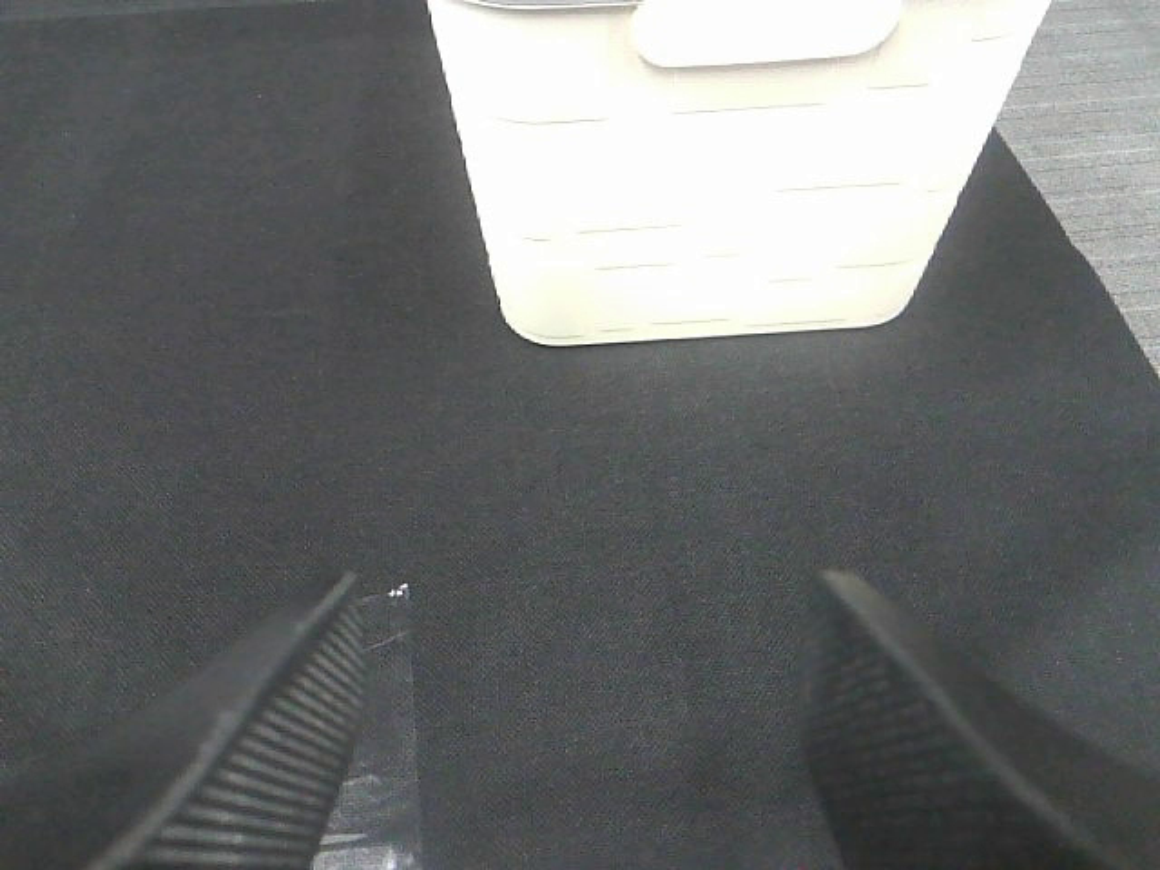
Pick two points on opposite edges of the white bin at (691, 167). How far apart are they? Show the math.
Real span ≈ 20.6 cm
Edges: (468, 172), (968, 172)
Span in the image = 968 - 468 = 500 px
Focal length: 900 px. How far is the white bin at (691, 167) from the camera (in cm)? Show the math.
Distance = focal length · real span / span in the image = 900 · 20.6 / 500 = 37.1 cm
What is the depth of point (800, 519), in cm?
39.4
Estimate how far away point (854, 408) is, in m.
0.43
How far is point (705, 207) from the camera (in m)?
0.39
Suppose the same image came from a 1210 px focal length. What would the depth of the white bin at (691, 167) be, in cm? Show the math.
Distance = focal length · real span / span in the image = 1210 · 20.6 / 500 = 49.9 cm
